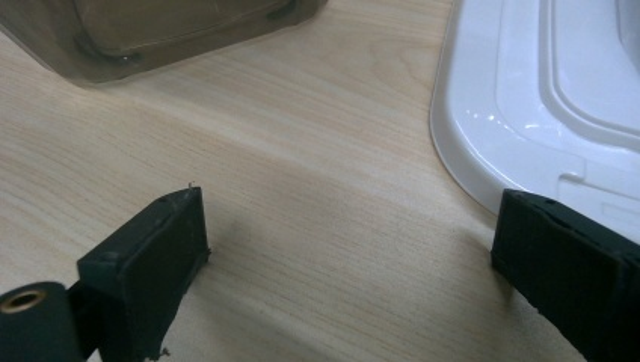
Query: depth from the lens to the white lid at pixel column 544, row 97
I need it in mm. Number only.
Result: 116
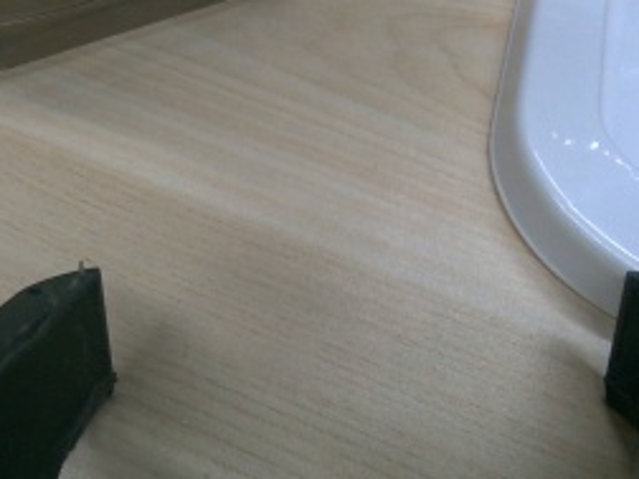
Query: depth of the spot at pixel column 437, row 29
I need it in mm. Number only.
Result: 144
